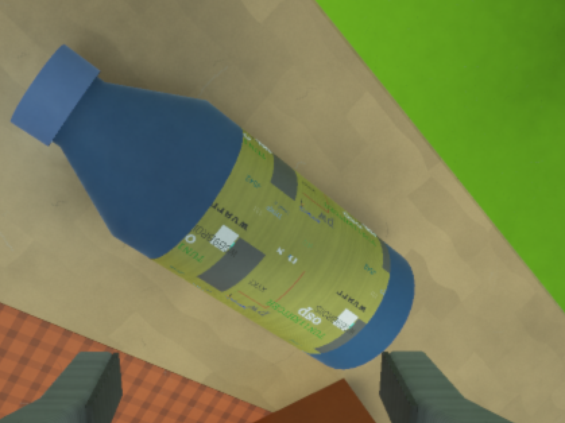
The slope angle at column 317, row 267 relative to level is 13°.
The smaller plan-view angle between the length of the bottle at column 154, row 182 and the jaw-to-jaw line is 39°.
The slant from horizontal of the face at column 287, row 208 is 35°.
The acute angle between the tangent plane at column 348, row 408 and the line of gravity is 0°.
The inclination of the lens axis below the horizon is 65°.
